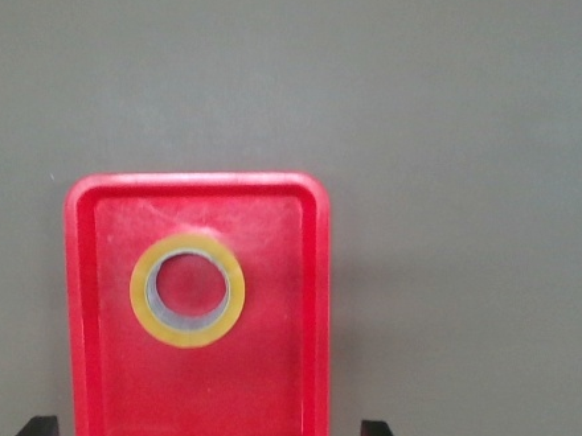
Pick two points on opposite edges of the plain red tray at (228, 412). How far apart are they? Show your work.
True span ≈ 26.3 cm
Edges: (72, 332), (328, 329)
Span in pixels = √((328 - 72)² + (332 - 329)²) = 256 px
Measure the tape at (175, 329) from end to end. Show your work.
True span ≈ 11.0 cm
Edges: (130, 291), (244, 291)
Span in pixels = 244 - 130 = 114 px
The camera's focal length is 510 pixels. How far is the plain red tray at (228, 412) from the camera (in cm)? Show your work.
Distance from the camera = focal length · true span / span in pixels = 510 · 26.3 / 256 = 52.4 cm
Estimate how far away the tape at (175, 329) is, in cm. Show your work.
Distance from the camera = focal length · true span / span in pixels = 510 · 11.0 / 114 = 49.2 cm
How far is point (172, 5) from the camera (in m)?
0.515
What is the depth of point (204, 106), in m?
0.527
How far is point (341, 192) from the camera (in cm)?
54.0
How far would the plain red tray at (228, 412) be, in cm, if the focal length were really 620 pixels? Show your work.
Distance from the camera = focal length · true span / span in pixels = 620 · 26.3 / 256 = 63.7 cm
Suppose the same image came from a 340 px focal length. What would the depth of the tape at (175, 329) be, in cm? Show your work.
Distance from the camera = focal length · true span / span in pixels = 340 · 11.0 / 114 = 32.8 cm
